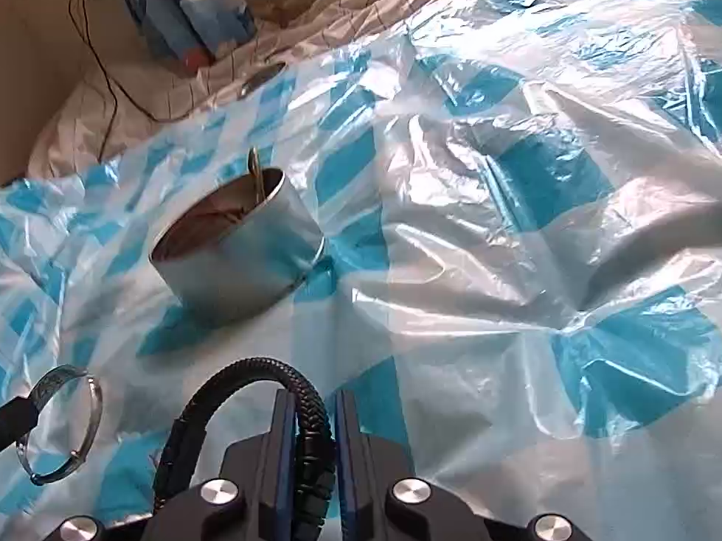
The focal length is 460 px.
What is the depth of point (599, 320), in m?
0.133
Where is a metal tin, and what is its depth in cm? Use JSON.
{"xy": [232, 254], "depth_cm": 23.4}
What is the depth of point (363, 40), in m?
0.593
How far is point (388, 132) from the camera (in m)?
0.301
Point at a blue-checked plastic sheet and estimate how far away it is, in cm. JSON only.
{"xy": [605, 194], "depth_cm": 16.3}
